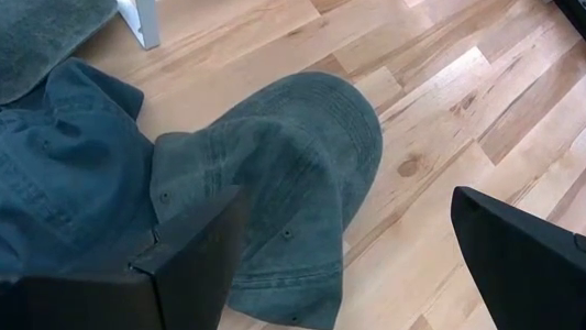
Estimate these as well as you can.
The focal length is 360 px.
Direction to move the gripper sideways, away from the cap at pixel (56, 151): right.
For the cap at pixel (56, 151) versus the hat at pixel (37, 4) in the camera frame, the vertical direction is down.
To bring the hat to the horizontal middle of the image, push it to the right.
